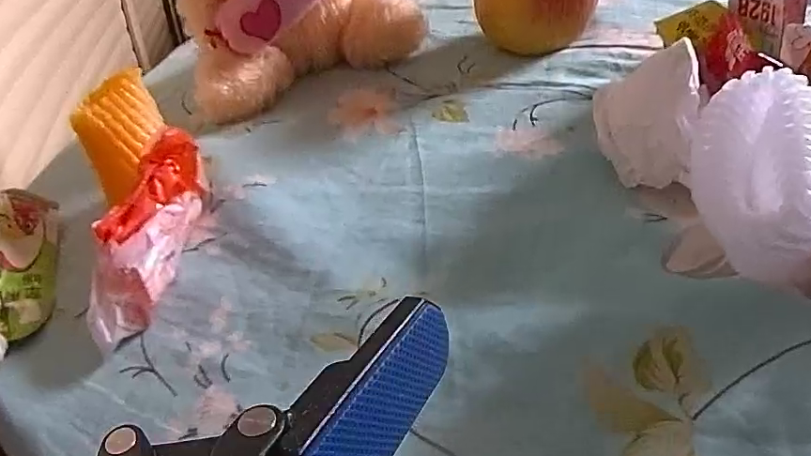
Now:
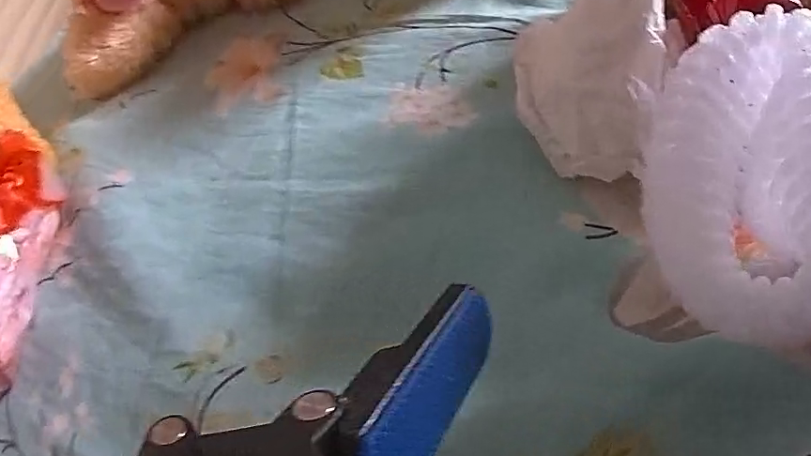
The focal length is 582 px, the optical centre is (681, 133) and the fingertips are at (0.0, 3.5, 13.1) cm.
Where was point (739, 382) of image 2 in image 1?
[749, 302]
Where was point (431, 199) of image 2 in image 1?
[535, 199]
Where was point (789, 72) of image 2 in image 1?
[776, 106]
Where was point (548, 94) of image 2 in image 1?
[621, 129]
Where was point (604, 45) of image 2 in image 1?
[659, 97]
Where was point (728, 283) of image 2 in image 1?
[742, 243]
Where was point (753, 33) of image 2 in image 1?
[754, 83]
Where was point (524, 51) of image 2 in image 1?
[601, 102]
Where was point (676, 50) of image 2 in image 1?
[705, 101]
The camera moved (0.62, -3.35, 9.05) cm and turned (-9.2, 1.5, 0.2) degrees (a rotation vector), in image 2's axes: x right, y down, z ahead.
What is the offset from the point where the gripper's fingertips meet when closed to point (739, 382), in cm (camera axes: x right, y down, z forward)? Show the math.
Same point in image 1: (749, 302)
Lens distortion: significant, but it mostly cancels in the depth
Corrected for the turn = (749, 302) rotated by (9.2, -1.5, -0.2) degrees = (732, 204)
Shift in y = 204 - 382 = -178 px
Pixels from centre = 204 - 133 = 71 px
Depth = (focal length × move down - pixels from centre × move ahead) / shift = (582 × (-3.35) - 71 × 9.05) / (-178) = (-1949.7 - 642.55) / (-178) = -2592.25 / (-178) = 14.6 cm
Right of the camera ≈ 1.6 cm
Down from the camera ≈ 6.7 cm
From the fingertips = (right, down, depth) - fingertips = (1.6, 6.7, 14.6) - (0.0, 3.5, 13.1) = (1.6, 3.2, 1.5) cm
Between the fingers? no
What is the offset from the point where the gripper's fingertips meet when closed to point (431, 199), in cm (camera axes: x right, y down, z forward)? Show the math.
Same point in image 1: (535, 199)
Lens distortion: significant, but it mostly cancels in the depth
Corrected for the turn = (535, 199) rotated by (9.2, -1.5, -0.2) degrees = (520, 106)
Shift in y = 106 - 199 = -93 px
Pixels from centre = 106 - 133 = -27 px
Depth = (focal length × move down - pixels from centre × move ahead) / shift = (582 × (-3.35) - (-27) × 9.05) / (-93) = (-1949.7 - (-244.35)) / (-93) = -1705.35 / (-93) = 18.3 cm
Right of the camera ≈ -8.5 cm
Down from the camera ≈ 2.2 cm
From the fingertips = (right, down, depth) - fingertips = (-8.5, 2.2, 18.3) - (0.0, 3.5, 13.1) = (-8.5, -1.3, 5.2) cm
Between the fingers? no
